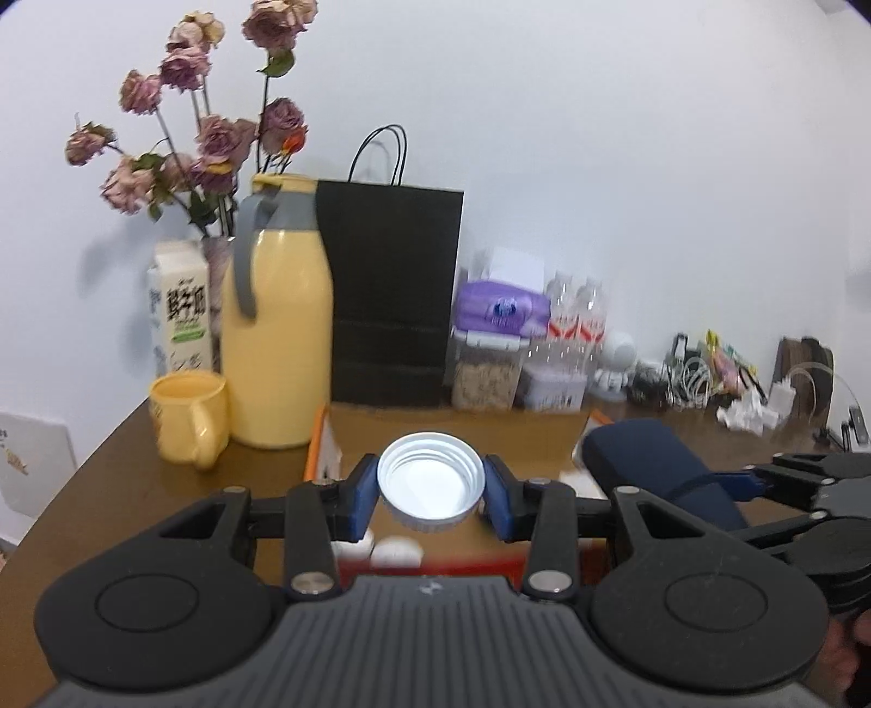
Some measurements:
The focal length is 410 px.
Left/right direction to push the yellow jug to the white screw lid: right.
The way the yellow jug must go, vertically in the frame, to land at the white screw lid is down.
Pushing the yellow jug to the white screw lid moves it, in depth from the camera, closer
